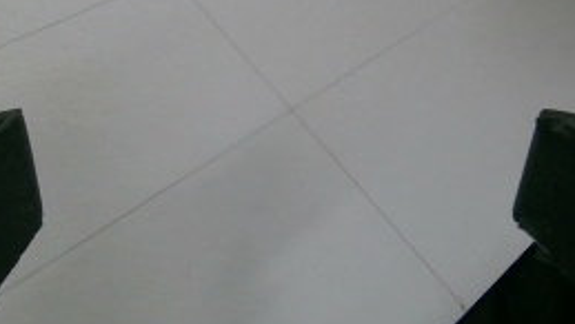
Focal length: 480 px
i need the depth for the point at 289,147
Measure in centimetres.
20.2 cm.
Which object lies further away from the lens, the point at 147,34 or the point at 58,209?
The point at 147,34.
How far off is the point at 458,194 from whoever took this picture (centimetres)?
21.3 cm.
what depth is the point at 533,98 at
Measure in centimetres.
25.0 cm.
Find which of the point at 18,216 and the point at 489,52 lies farther from the camera.
The point at 489,52.
Length of the straight line joining the point at 533,98 and the point at 18,216 (centimetres)?
24.3 cm.
how far is it the point at 289,147 to the point at 147,34
Measure in centimetres.
8.2 cm.
